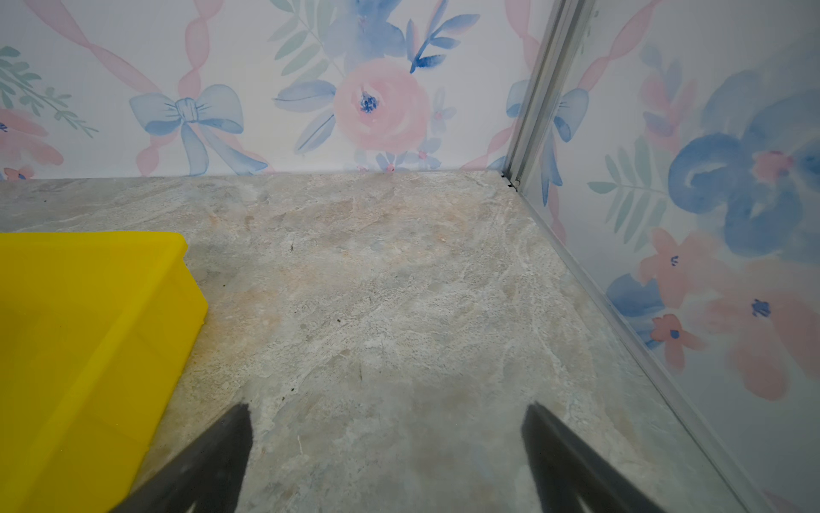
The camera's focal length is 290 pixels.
Is the bin @ x=89, y=238 right of the gripper or left of it?
Left, I think.
